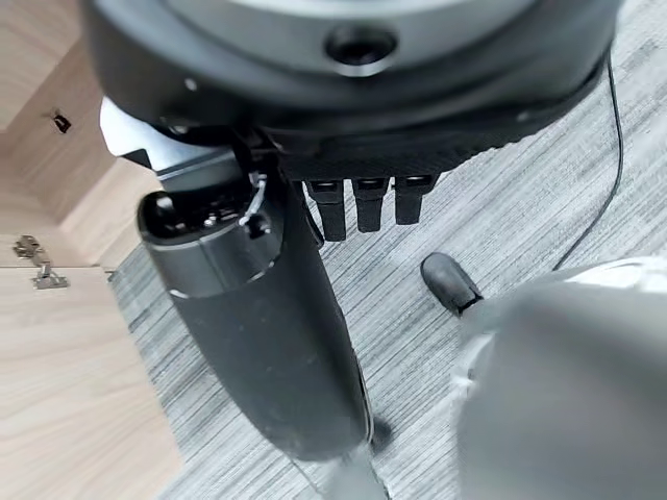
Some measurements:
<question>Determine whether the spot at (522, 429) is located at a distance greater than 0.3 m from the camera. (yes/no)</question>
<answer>No.</answer>
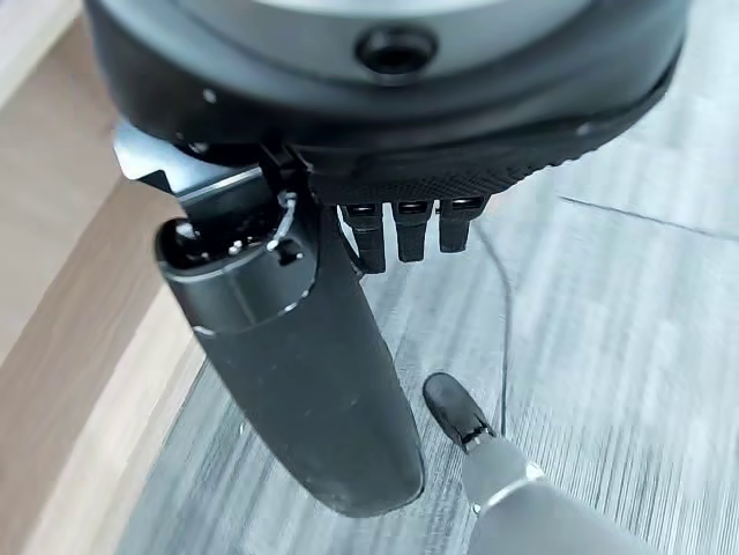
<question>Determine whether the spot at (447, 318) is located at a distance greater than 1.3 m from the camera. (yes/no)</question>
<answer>No.</answer>
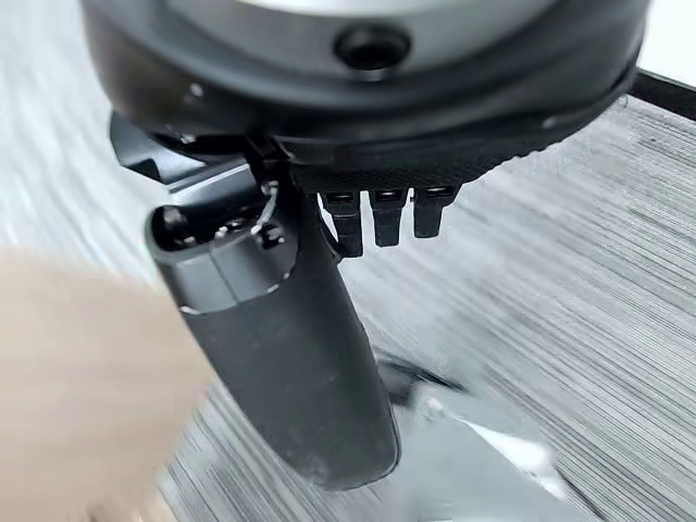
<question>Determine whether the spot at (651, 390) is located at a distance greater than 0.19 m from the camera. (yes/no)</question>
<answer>Yes.</answer>
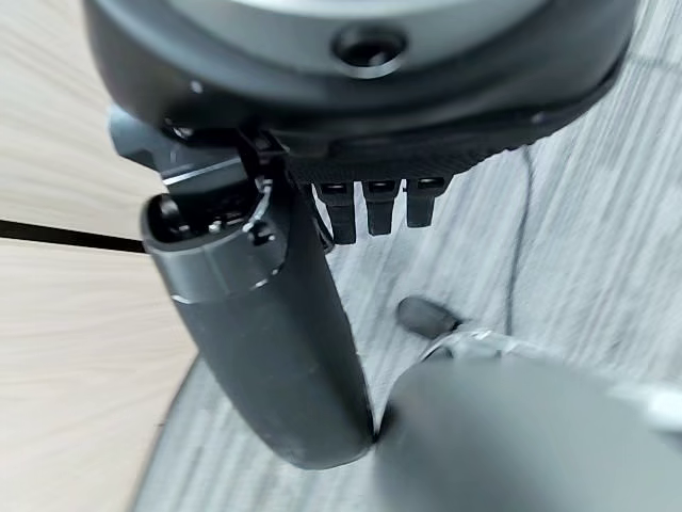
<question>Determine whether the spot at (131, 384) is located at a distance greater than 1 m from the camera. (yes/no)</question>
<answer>No.</answer>
